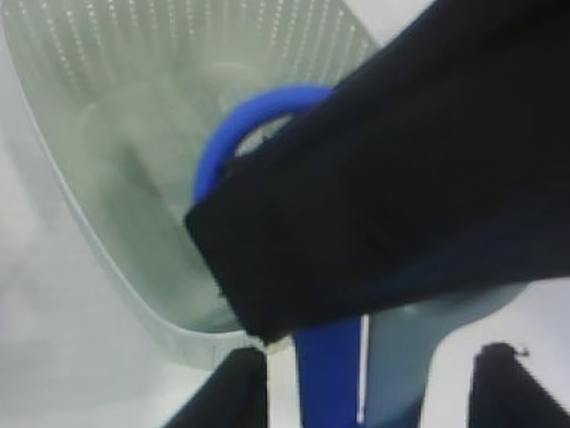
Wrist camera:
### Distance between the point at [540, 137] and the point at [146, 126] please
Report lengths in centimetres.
roughly 38.2 centimetres

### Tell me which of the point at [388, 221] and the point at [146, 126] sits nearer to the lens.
The point at [388, 221].

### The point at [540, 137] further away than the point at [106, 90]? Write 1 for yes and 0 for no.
0

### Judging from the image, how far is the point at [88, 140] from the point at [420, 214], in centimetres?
Approximately 37.0 centimetres.

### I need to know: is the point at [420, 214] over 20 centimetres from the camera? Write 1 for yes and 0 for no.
0

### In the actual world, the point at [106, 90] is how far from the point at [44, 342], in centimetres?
15.4 centimetres

